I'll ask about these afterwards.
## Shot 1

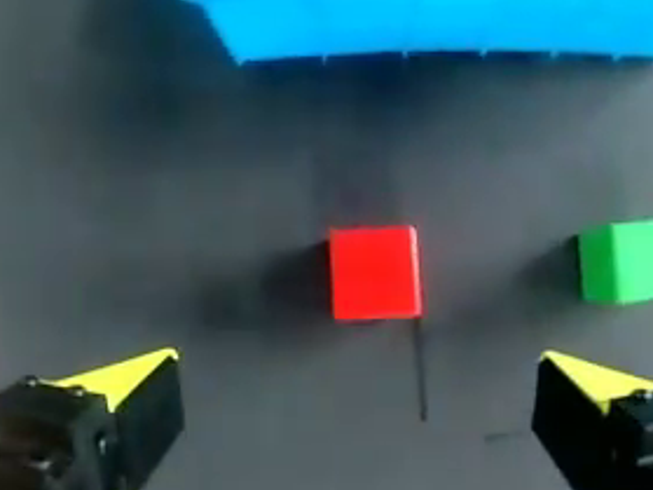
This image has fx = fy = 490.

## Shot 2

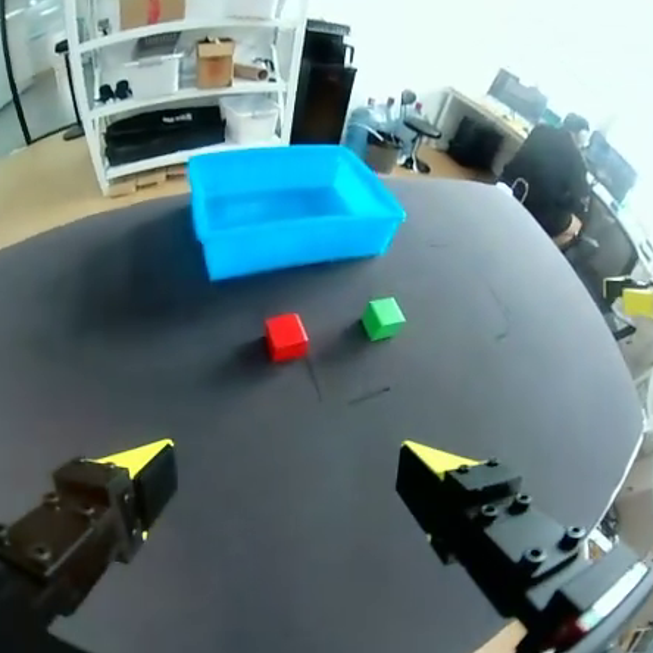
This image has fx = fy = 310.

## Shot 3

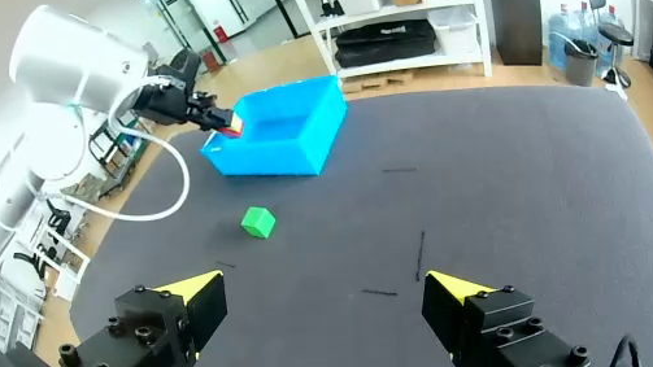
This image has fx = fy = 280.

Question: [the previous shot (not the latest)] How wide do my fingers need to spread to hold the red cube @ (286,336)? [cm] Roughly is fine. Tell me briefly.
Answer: Approximately 4cm.

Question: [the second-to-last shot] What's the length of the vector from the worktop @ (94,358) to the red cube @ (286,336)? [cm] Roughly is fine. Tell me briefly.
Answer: About 19cm apart.

